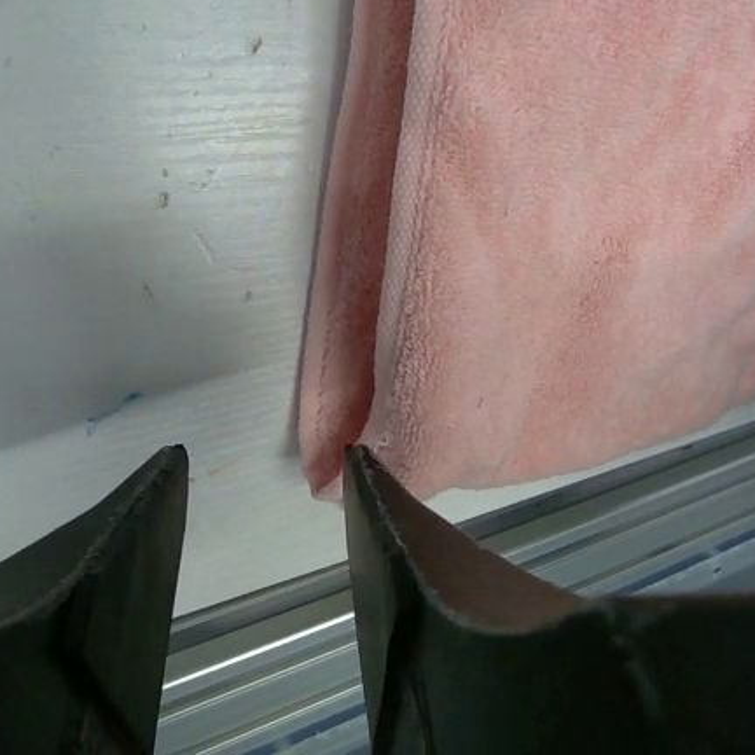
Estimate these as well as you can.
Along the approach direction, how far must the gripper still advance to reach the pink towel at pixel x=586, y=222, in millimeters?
65
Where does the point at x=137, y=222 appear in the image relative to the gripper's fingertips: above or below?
Above.
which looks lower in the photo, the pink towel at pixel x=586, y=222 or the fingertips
The fingertips.
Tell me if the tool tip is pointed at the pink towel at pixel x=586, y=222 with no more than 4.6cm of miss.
Nope.
